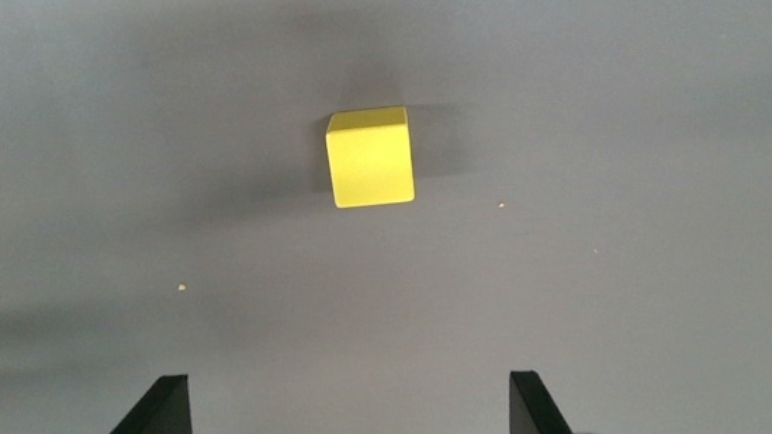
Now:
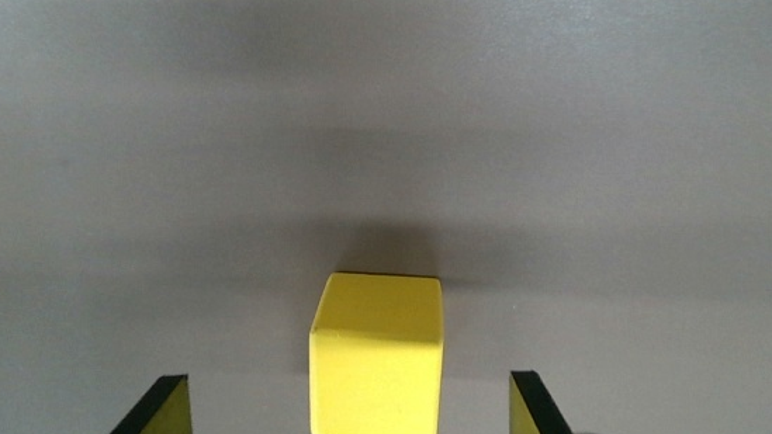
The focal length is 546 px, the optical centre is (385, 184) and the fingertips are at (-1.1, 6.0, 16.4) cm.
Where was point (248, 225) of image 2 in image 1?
[270, 87]
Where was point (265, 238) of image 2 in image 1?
[280, 94]
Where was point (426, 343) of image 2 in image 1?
[399, 124]
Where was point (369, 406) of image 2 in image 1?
[369, 178]
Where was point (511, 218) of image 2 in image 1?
[445, 57]
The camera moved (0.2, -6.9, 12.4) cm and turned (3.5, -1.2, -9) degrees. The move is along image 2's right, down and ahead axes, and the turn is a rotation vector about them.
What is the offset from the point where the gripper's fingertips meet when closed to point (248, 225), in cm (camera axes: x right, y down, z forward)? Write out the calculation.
In image 1: (270, 87)
Lens distortion: small
With the camera's turn undone = (270, 87) rotated by (-3.5, 1.2, 9) degrees = (297, 106)
Shift in y = 106 - 225 = -119 px
Pixels from centre = 106 - 184 = -78 px
Depth = (focal length · move down - pixels from centre · move ahead) / shift = (546 · (-6.9) - (-78) · 12.4) / (-119) = (-3767.4 - (-967.2)) / (-119) = -2800.2 / (-119) = 23.5 cm
Right of the camera = (x - centre x) · depth / focal length = (248 - 385) · 23.5 / 546 = -5.9 cm
Down from the camera = (y - centre y) · depth / focal length = (225 - 184) · 23.5 / 546 = 1.8 cm
Offset = (right, down, depth) - fingertips = (-5.9, 1.8, 23.5) - (-1.1, 6.0, 16.4) = (-4.8, -4.2, 7.1) cm
Would closing now pinch that exact spot? no
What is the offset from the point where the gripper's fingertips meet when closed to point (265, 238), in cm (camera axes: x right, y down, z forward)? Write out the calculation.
In image 1: (280, 94)
Lens distortion: small
With the camera's turn undone = (280, 94) rotated by (-3.5, 1.2, 9) degrees = (305, 114)
Shift in y = 114 - 238 = -124 px
Pixels from centre = 114 - 184 = -70 px
Depth = (focal length · move down - pixels from centre · move ahead) / shift = (546 · (-6.9) - (-70) · 12.4) / (-124) = (-3767.4 - (-868)) / (-124) = -2899.4 / (-124) = 23.4 cm
Right of the camera = (x - centre x) · depth / focal length = (265 - 385) · 23.4 / 546 = -5.1 cm
Down from the camera = (y - centre y) · depth / focal length = (238 - 184) · 23.4 / 546 = 2.3 cm
Offset = (right, down, depth) - fingertips = (-5.1, 2.3, 23.4) - (-1.1, 6.0, 16.4) = (-4.0, -3.7, 7.0) cm
Would closing now pinch that exact spot? no
